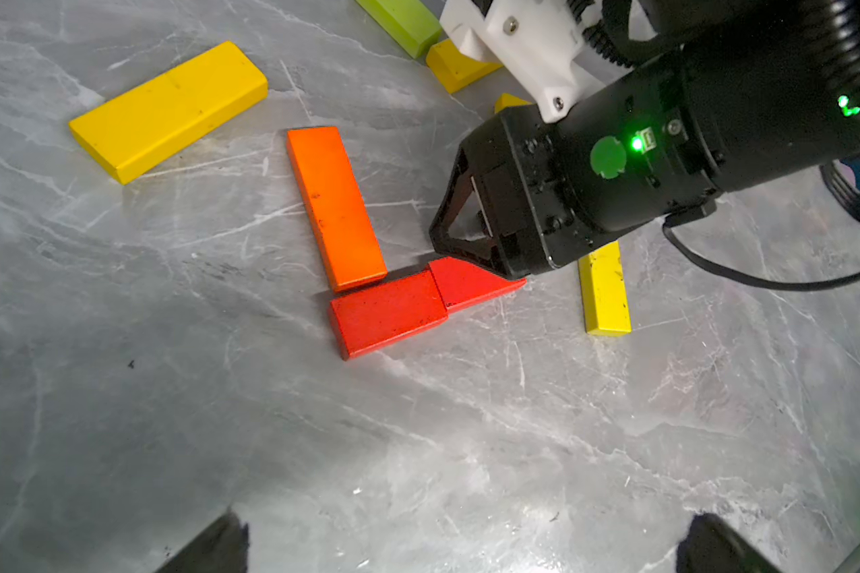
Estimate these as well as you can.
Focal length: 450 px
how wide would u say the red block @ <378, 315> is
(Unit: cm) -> Maybe 3.0 cm.
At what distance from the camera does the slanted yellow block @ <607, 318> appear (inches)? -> It's roughly 12.1 in from the lens.
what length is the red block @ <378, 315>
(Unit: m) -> It's 0.060 m long.
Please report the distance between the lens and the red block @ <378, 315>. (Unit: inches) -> I'd say 9.4 in.
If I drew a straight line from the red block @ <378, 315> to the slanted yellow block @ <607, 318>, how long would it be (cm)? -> Around 15.7 cm, point to point.
